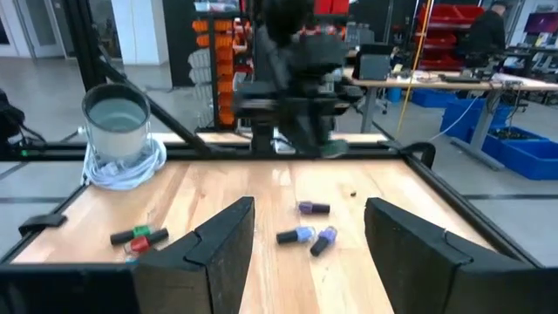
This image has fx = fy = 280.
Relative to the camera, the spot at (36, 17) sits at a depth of 458.3 cm.
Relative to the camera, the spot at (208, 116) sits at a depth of 267.2 cm.
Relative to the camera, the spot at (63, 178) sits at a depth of 220.5 cm.
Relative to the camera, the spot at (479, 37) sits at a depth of 339.6 cm.
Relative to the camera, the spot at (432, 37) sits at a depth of 415.4 cm.
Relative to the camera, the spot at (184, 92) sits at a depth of 388.9 cm.
